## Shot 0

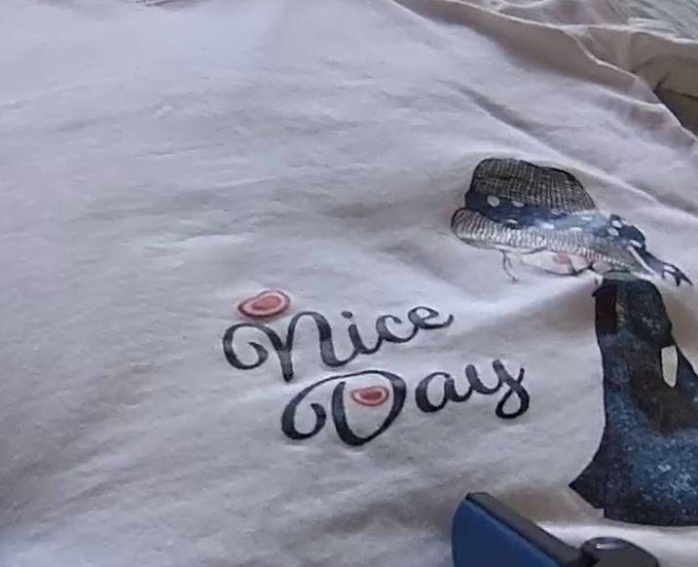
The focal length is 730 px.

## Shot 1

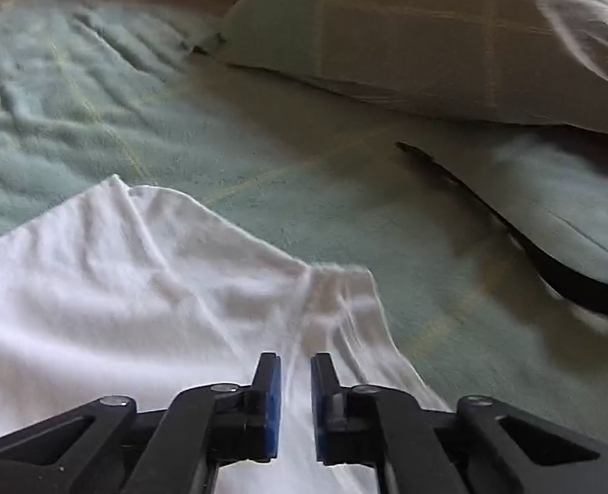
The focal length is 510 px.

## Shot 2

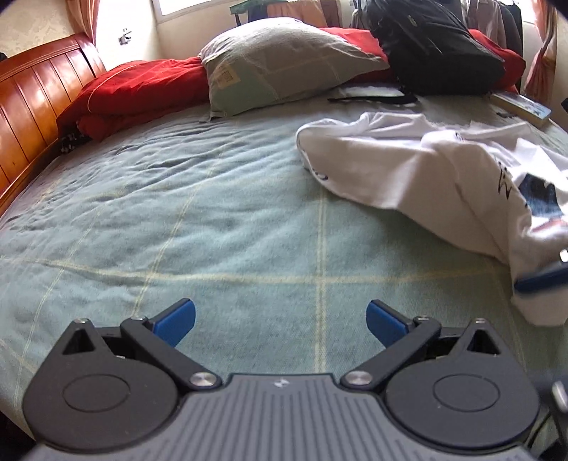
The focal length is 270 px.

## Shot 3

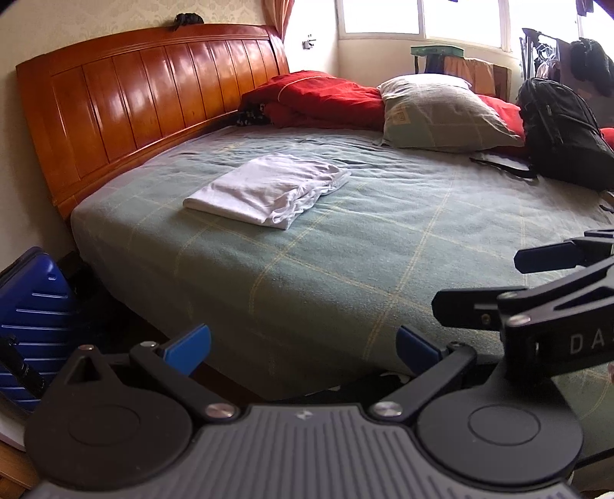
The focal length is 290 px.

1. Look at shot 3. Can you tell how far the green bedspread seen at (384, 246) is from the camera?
It's about 0.372 meters away.
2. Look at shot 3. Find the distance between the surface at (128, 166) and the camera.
The depth is 0.836 meters.
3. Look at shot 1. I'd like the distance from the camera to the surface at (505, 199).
About 0.321 meters.
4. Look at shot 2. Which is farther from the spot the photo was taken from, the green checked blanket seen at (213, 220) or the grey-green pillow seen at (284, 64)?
The grey-green pillow is further away.
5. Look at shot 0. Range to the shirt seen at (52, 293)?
0.180 meters.
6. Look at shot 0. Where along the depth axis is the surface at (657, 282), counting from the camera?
Roughly 0.227 meters from the viewpoint.
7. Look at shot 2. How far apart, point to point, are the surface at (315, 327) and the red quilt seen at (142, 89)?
About 0.810 meters apart.
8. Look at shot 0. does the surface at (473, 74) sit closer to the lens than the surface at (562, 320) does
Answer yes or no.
no
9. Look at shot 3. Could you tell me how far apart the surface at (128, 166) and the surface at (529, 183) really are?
That's roughly 1.242 meters.
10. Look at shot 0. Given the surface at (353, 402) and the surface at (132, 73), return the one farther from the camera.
The surface at (132, 73) lies farther out.
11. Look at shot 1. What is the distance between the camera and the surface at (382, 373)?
Close to 0.218 meters.
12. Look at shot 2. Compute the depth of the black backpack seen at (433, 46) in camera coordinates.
It's 0.401 meters away.
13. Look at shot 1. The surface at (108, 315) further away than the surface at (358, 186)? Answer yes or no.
no
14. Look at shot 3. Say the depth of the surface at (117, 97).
Depth: 0.718 meters.
